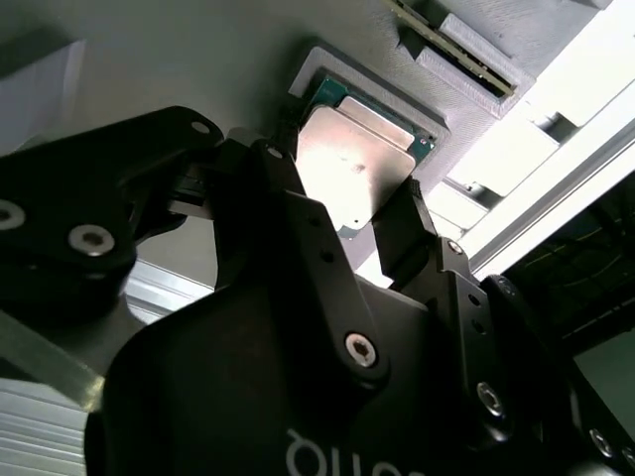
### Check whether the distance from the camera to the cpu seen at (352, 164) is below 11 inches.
yep

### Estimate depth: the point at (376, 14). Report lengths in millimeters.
127 millimeters

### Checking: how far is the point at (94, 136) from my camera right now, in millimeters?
84 millimeters

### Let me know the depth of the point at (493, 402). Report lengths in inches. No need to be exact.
3 inches

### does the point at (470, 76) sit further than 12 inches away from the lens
nope

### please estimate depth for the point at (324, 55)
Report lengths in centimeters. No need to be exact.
13 centimeters

